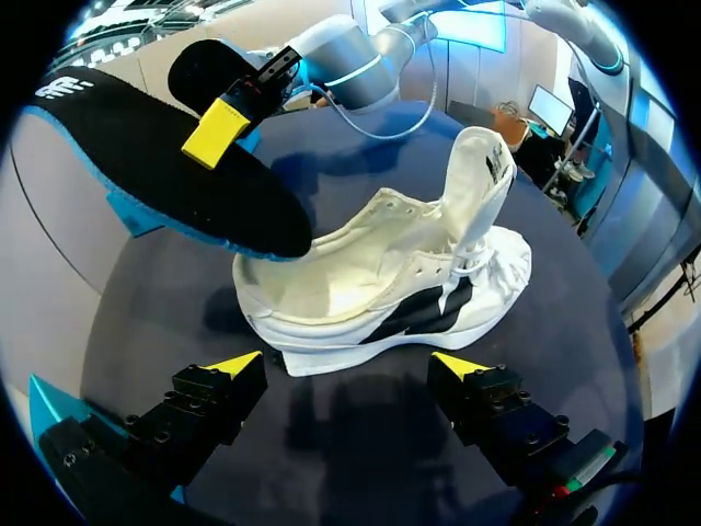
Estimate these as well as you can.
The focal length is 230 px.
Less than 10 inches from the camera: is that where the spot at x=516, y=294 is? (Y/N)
Y
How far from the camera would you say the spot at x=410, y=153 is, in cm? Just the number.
44.1
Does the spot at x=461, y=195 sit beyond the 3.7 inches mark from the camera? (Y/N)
Y
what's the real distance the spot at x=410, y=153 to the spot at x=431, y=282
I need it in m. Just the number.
0.407
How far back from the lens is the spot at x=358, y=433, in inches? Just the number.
6.3
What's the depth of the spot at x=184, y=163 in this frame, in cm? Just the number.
7.9
